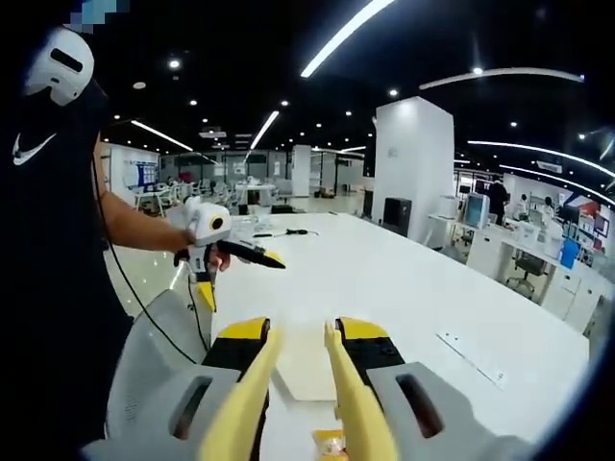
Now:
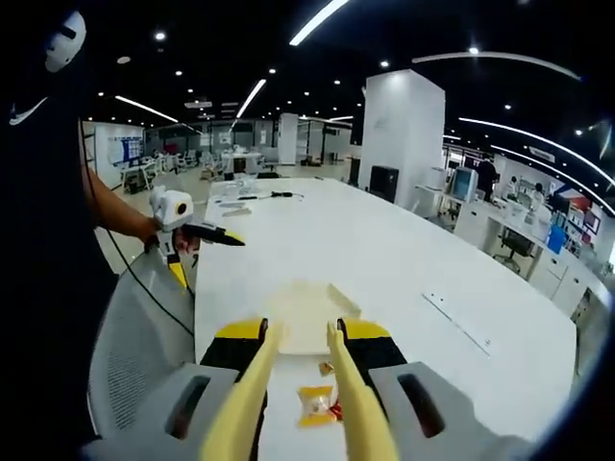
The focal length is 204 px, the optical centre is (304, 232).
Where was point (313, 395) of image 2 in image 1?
[327, 437]
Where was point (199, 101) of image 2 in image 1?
[213, 131]
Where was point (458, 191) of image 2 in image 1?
[471, 218]
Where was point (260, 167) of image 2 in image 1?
[274, 199]
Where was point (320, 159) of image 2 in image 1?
[333, 191]
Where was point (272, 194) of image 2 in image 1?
[287, 231]
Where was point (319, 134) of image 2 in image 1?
[332, 166]
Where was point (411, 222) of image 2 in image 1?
[426, 257]
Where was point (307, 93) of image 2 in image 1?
[319, 125]
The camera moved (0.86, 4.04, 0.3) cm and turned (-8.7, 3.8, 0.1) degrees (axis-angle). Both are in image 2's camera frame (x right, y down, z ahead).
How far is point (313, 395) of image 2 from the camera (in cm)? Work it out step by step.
Same point in image 1: (327, 437)
Lens distortion: too large to triangulate
Estimated depth ≈ 24.3 cm
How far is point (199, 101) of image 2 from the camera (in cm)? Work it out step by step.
Same point in image 1: (213, 131)
Lens distortion: too large to triangulate
Estimated depth ≈ 453.3 cm
